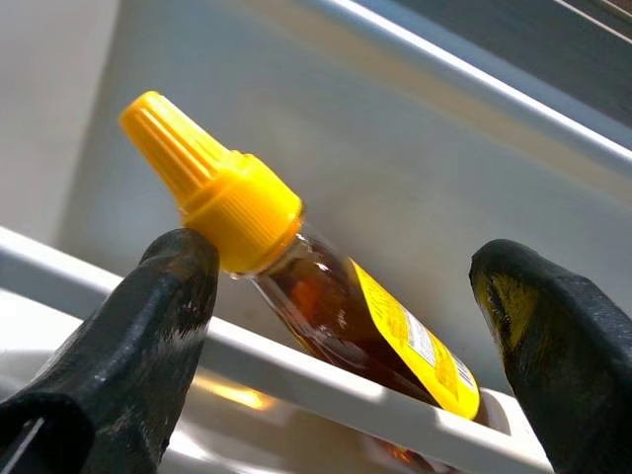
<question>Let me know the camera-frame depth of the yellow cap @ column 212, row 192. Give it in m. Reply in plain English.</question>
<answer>The distance from the camera to the yellow cap @ column 212, row 192 is 0.089 m.</answer>
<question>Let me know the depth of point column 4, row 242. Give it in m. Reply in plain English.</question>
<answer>The distance from the camera to point column 4, row 242 is 0.081 m.</answer>
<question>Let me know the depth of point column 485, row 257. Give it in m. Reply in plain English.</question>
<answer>The distance from the camera to point column 485, row 257 is 0.096 m.</answer>
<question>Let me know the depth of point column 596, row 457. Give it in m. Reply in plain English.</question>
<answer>The distance from the camera to point column 596, row 457 is 0.061 m.</answer>
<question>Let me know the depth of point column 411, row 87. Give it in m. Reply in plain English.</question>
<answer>The distance from the camera to point column 411, row 87 is 0.129 m.</answer>
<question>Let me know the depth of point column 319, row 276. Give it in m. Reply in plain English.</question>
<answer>The distance from the camera to point column 319, row 276 is 0.103 m.</answer>
